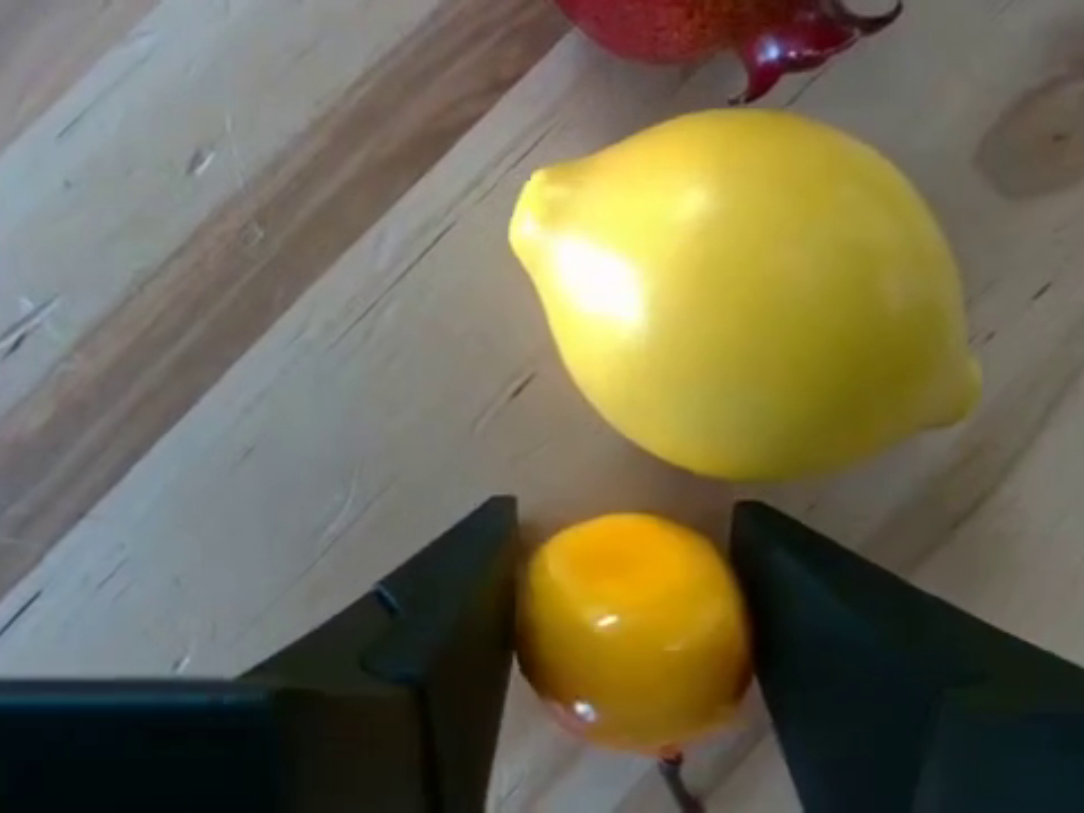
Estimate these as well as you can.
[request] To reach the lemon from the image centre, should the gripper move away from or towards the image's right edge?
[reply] Towards
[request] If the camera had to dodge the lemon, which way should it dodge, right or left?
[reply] Left
